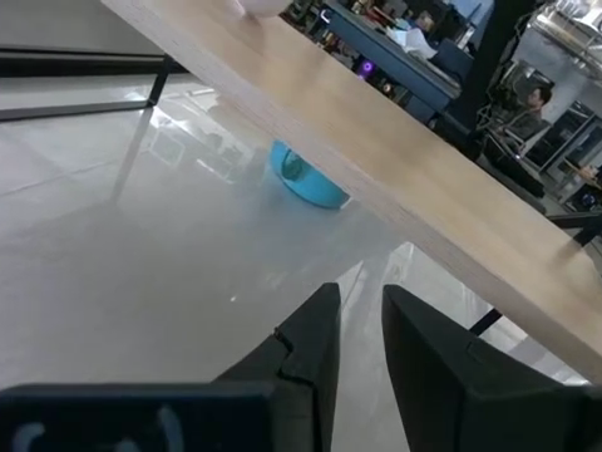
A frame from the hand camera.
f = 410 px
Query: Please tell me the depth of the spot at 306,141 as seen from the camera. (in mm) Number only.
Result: 180
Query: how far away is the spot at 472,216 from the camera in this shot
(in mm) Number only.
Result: 209
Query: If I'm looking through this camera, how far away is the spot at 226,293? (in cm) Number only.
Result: 31.9
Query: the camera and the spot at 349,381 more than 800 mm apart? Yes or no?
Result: no
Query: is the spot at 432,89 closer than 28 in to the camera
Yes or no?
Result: no
